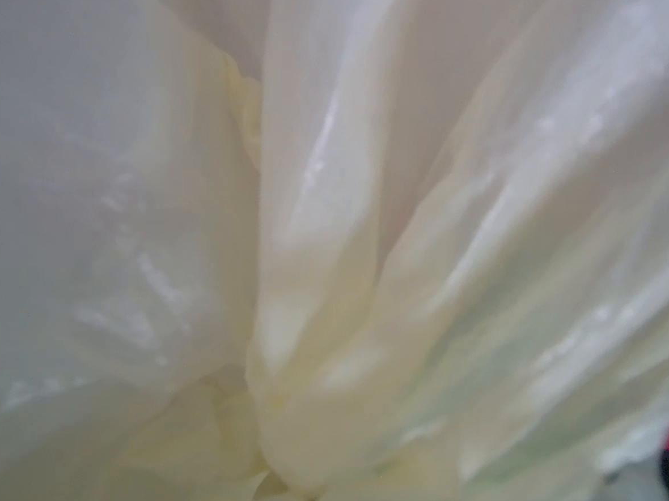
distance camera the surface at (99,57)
17.8 cm
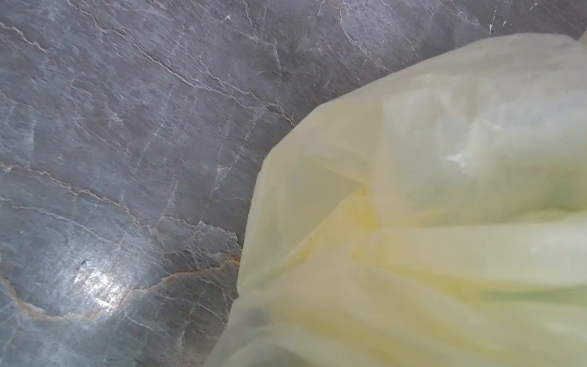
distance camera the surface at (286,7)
14.2 cm
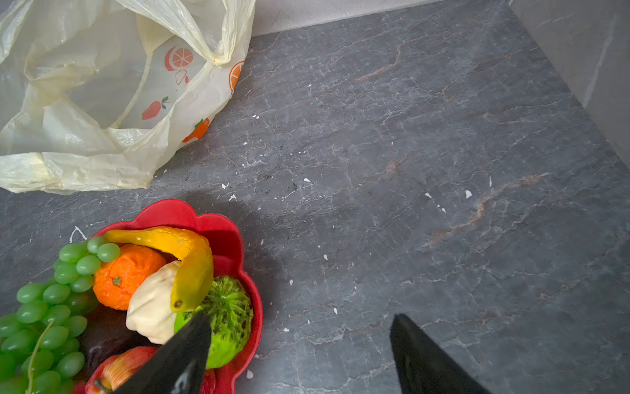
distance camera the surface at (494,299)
23.4 cm
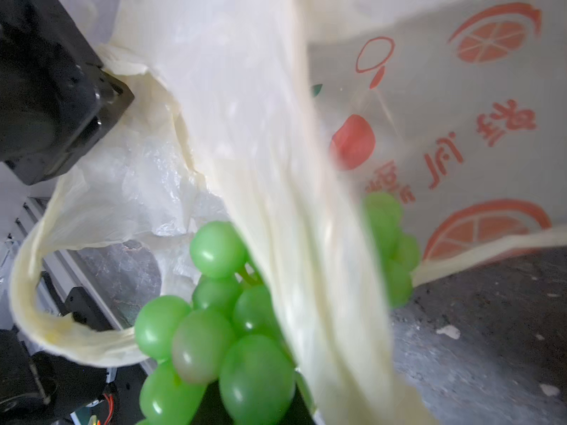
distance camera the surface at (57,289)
30.6 cm
